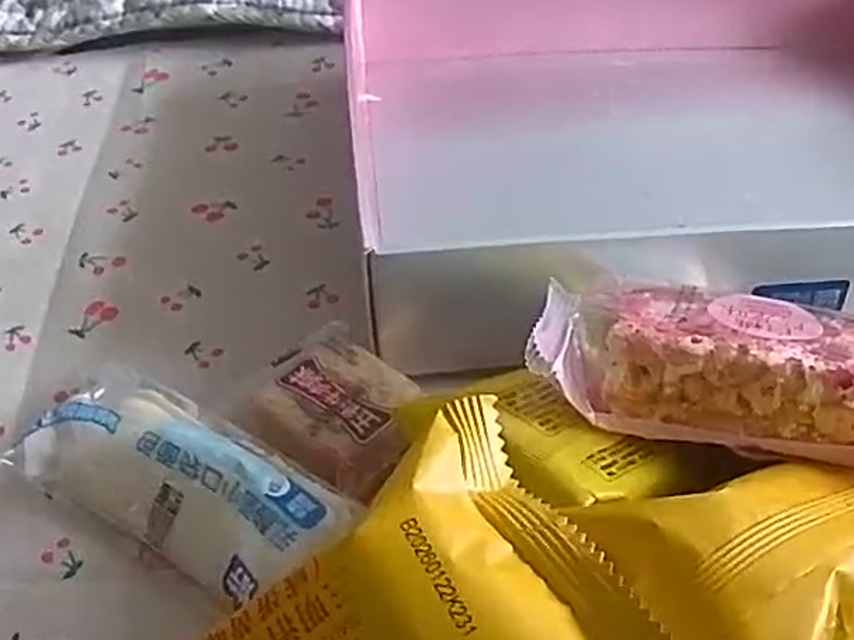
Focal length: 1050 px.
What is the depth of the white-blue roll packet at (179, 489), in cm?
28.2
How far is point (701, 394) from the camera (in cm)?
22.9
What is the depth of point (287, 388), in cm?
28.7
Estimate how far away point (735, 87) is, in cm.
42.7
